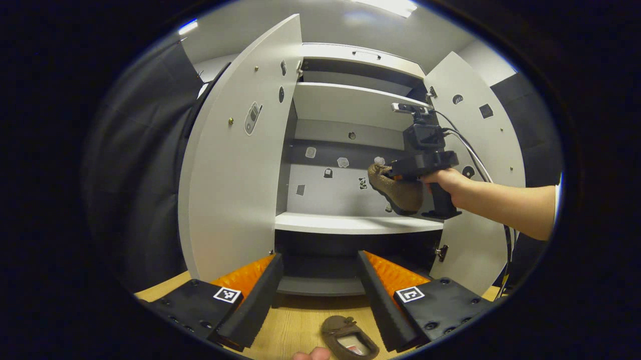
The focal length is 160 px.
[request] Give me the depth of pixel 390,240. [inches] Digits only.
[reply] 22.7
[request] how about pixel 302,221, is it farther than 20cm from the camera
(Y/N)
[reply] Y
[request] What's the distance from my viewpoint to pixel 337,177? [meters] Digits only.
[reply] 0.635
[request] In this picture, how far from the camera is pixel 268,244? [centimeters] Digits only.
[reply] 28.8
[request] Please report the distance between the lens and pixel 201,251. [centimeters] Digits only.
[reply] 9.2
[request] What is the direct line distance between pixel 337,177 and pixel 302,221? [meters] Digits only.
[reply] 0.301
